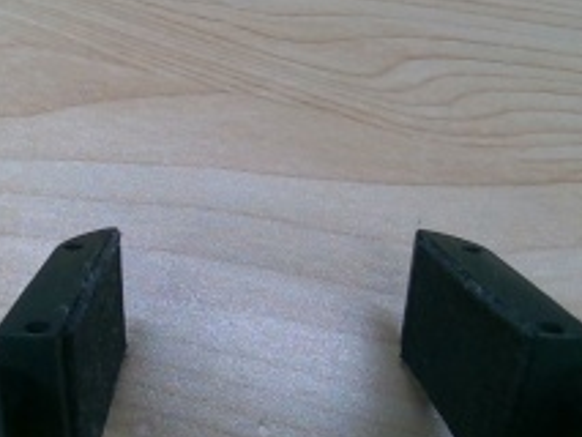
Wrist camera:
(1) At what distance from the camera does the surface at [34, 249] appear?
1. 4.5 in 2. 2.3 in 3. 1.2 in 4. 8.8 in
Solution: 1
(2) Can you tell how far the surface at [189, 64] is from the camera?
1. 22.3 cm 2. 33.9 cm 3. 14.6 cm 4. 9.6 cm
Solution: 3
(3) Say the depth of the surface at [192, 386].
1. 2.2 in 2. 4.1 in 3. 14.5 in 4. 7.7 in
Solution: 2
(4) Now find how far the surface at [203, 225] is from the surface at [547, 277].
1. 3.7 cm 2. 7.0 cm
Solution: 2
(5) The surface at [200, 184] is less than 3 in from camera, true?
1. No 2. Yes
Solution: 1
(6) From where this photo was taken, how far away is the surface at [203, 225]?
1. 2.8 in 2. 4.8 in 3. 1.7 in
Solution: 2
